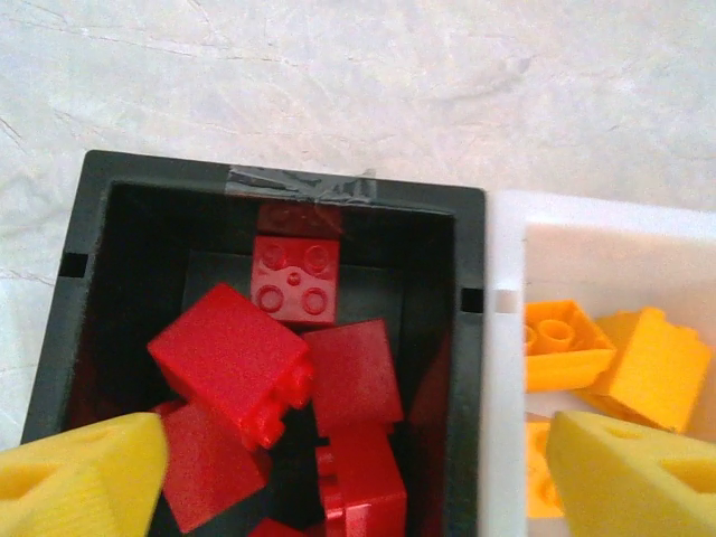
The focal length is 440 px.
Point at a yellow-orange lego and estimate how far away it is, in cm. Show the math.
Position in the image: (567, 349)
Opposite edges: (568, 300), (571, 389)
Apparent size = √((571 - 568)² + (389 - 300)²) = 89 px
Actual size ≈ 3.7 cm
Distance from the camera = focal length × actual size / apparent size = 440 × 3.7 / 89 = 18.3 cm
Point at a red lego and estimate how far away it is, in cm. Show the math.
Position in the image: (225, 355)
Opposite edges: (180, 318), (289, 405)
Apparent size = √((289 - 180)² + (405 - 318)²) = 139 px
Actual size ≈ 4.6 cm
Distance from the camera = focal length × actual size / apparent size = 440 × 4.6 / 139 = 14.6 cm
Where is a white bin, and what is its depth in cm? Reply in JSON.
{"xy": [612, 256], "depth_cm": 14.9}
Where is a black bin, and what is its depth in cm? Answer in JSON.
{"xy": [162, 228], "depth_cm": 16.4}
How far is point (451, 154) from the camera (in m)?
0.22
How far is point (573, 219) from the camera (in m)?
0.13
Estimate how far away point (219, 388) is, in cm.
13.4
